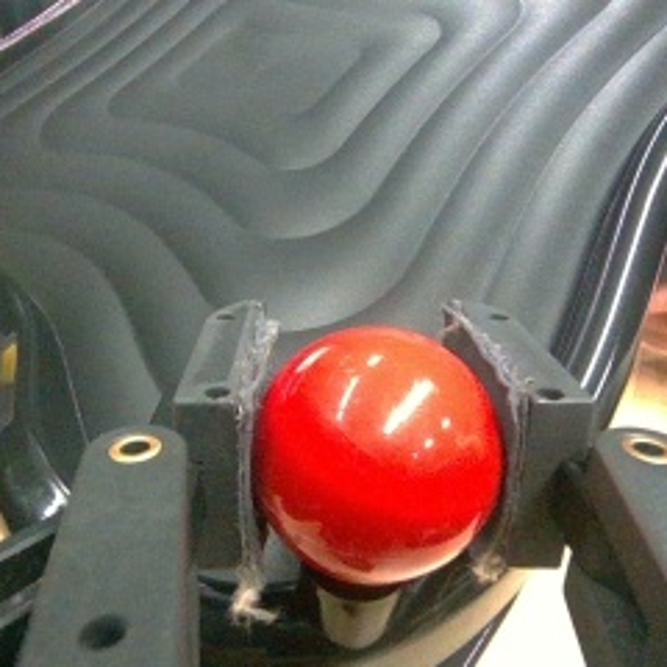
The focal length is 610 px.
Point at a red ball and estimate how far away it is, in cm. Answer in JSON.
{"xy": [379, 451], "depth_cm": 7.3}
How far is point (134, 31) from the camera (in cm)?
26.0
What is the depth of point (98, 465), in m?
0.069
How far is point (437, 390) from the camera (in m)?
0.079
